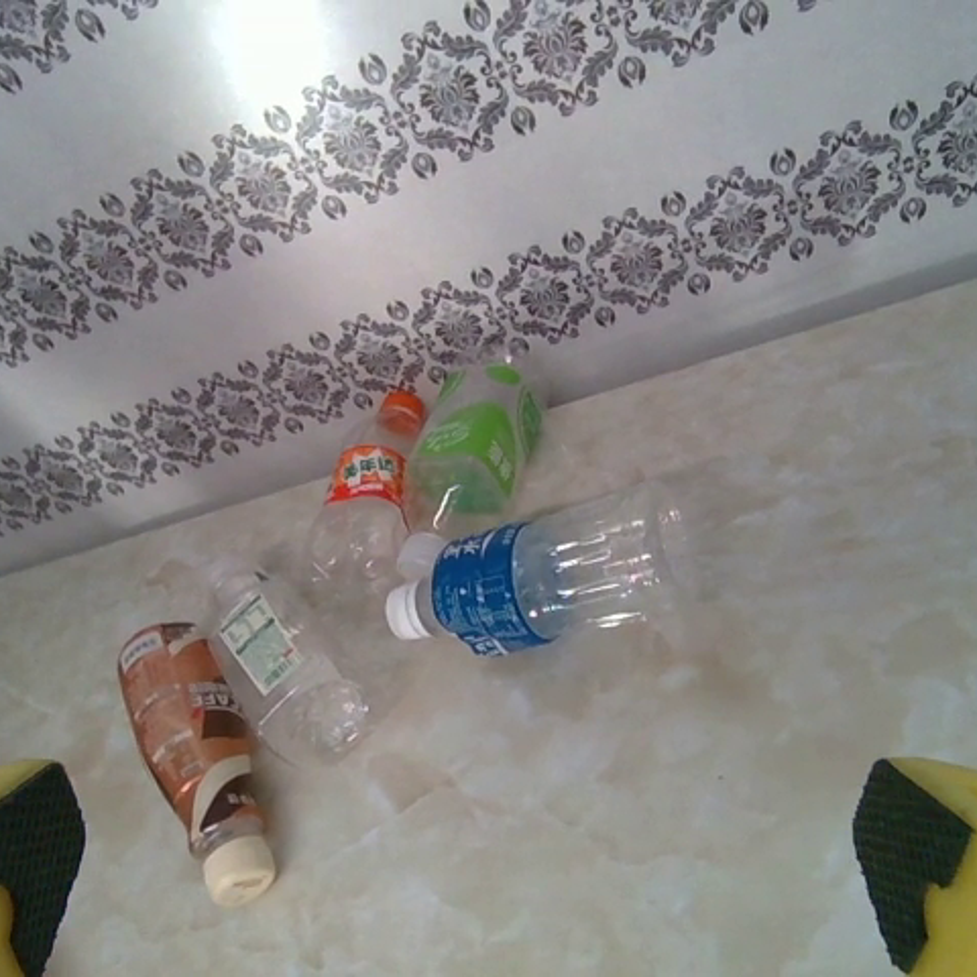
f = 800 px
**What horizontal direction in the frame should the blue-labelled bottle near 509,589 be shifted so that it lines up with the gripper?**
left

**Seen in the photo, is the blue-labelled bottle near 509,589 positioned left or right of the brown bottle near 188,723?**
right

**which way do i move the gripper sideways to line up with the white label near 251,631?**
left

